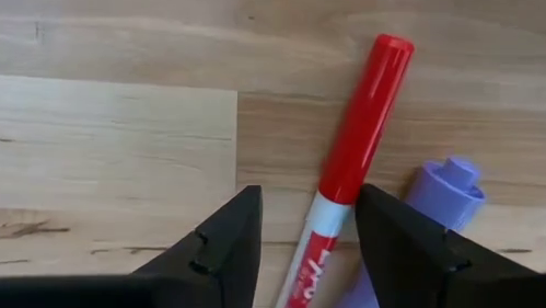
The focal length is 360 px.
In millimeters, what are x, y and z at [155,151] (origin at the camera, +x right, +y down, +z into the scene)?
(-36, -1, 110)

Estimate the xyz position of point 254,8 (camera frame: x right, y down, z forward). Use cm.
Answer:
(-0.5, -3.8, 9.1)

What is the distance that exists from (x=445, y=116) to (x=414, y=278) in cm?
5.3

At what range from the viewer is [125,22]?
0.307ft

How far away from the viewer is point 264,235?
12.3cm

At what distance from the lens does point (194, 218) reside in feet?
0.397

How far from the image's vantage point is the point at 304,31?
0.306 feet

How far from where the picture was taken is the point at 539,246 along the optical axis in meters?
0.123

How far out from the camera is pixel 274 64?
0.320 ft

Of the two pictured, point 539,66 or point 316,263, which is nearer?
point 539,66

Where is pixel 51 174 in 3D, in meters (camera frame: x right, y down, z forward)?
(-0.071, 0.007, 0.115)

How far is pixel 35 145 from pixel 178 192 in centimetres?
4.6

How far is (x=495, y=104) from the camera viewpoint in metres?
0.101

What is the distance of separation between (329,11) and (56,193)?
103 millimetres

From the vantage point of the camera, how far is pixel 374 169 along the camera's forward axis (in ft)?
0.357

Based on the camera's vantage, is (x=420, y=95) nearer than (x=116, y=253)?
Yes

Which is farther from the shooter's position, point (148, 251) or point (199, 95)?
point (148, 251)

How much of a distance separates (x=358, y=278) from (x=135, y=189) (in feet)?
0.264

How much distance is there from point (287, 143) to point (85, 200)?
0.070m

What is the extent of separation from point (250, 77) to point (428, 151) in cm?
5.8

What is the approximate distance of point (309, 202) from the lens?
0.117 meters
